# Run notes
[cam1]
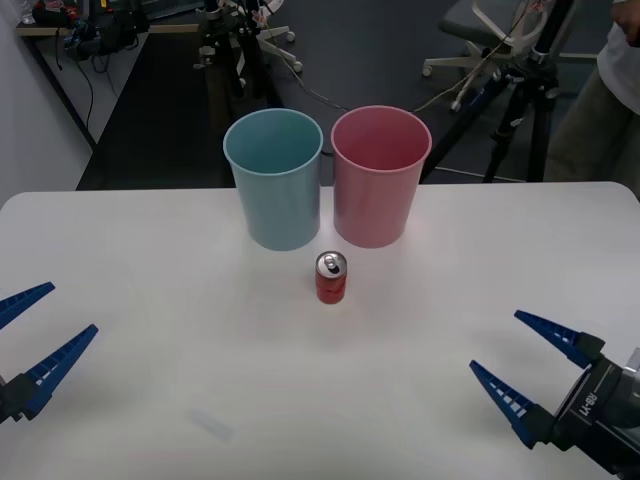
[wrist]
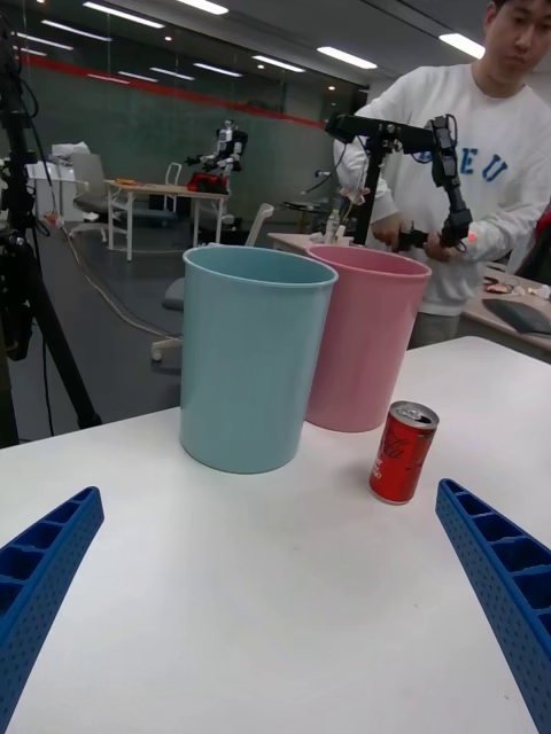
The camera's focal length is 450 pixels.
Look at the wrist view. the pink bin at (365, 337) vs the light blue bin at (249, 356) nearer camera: light blue bin
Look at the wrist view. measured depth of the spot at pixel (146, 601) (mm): 321
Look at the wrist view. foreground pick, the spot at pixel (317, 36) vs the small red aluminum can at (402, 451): small red aluminum can at (402, 451)
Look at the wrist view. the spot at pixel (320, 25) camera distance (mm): 4391
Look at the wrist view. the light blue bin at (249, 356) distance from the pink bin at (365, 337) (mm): 171
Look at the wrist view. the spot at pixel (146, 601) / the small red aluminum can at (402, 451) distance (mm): 255
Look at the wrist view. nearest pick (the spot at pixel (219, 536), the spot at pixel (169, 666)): spot at pixel (169, 666)
